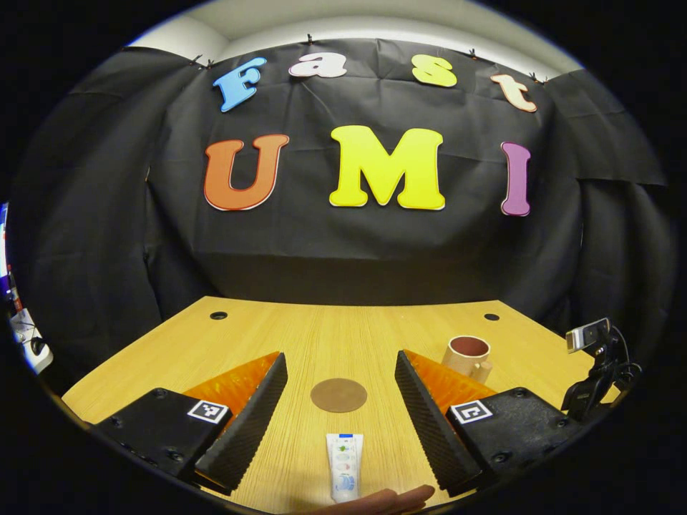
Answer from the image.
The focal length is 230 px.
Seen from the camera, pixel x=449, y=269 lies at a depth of 65.3 centimeters.
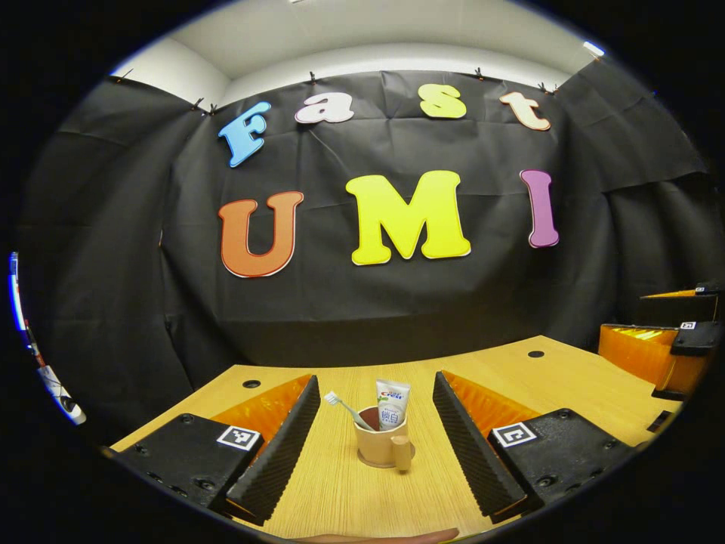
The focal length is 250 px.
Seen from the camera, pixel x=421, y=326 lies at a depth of 64.0 centimeters.
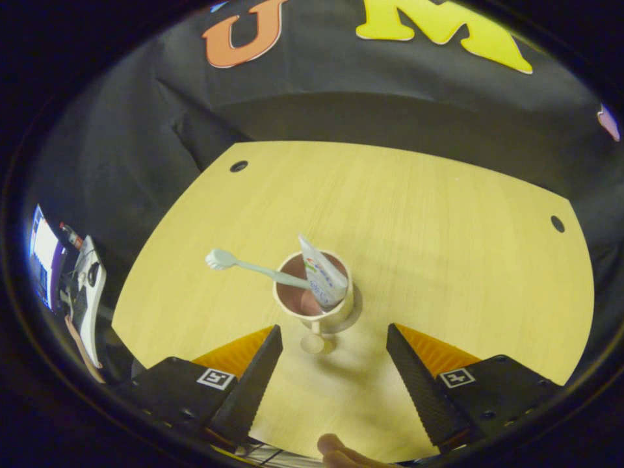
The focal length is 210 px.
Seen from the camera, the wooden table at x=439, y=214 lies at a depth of 33.0 centimeters.
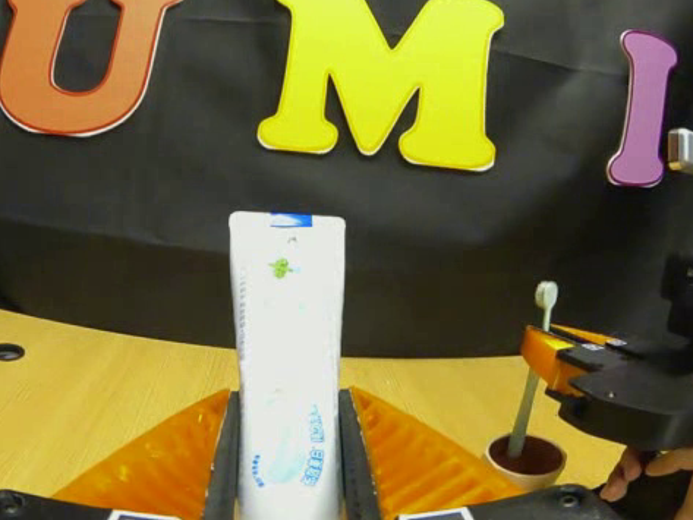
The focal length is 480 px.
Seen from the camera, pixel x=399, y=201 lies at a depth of 63.6 centimeters.
